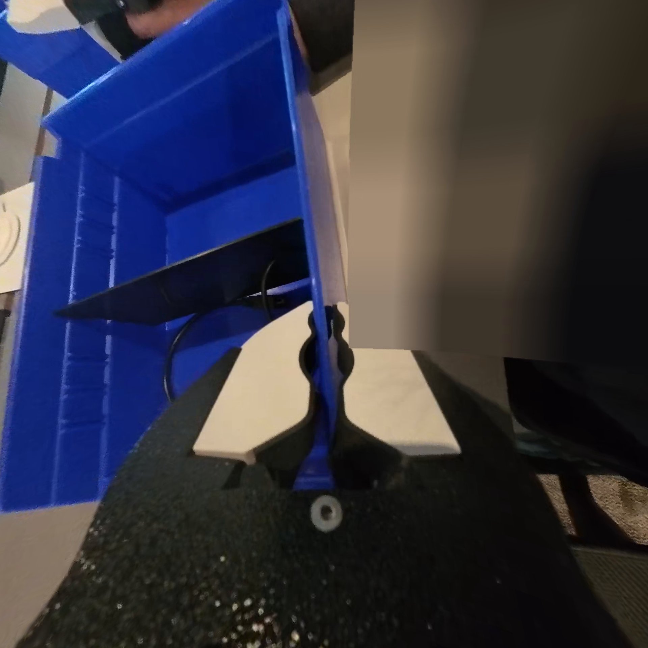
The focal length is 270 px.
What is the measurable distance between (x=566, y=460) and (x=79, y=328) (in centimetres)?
47.0

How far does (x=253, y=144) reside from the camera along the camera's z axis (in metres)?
0.247

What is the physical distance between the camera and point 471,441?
66mm

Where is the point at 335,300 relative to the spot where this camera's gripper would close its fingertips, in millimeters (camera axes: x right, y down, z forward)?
(6, -4, 8)

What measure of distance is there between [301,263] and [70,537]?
1.180 feet

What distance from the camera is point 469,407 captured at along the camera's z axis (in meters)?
0.075

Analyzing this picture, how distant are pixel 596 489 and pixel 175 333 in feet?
3.385

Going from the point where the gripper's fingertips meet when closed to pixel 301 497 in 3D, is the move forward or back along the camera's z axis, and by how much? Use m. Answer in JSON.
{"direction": "back", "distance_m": 0.092}

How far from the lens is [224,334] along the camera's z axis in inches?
9.72

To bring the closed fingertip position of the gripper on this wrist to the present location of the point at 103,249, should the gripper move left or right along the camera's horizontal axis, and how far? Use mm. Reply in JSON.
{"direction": "left", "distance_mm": 190}

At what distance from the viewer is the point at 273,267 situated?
179mm

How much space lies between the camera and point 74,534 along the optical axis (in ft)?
0.886

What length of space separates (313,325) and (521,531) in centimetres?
8.6

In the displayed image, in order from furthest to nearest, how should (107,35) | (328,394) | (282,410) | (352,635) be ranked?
(107,35), (328,394), (282,410), (352,635)

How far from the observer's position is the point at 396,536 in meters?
0.047

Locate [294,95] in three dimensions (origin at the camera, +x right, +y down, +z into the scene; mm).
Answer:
(-14, -113, 134)

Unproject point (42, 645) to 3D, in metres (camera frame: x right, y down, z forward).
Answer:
(-0.040, 0.046, 0.039)

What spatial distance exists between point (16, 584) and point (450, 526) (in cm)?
48.1

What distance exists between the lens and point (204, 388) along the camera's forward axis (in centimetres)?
8.0

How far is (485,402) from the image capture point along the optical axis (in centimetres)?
17.2

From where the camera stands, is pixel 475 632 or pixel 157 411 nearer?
pixel 475 632

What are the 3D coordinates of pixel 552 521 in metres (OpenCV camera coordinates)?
(0.044, 0.038, 0.052)

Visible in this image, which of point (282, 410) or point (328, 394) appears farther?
point (328, 394)

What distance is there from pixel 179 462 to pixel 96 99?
277 millimetres

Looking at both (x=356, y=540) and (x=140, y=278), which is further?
(x=140, y=278)

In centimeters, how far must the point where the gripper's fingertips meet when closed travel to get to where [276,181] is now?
17.3

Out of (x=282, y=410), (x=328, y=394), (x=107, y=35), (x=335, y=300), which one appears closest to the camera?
(x=282, y=410)
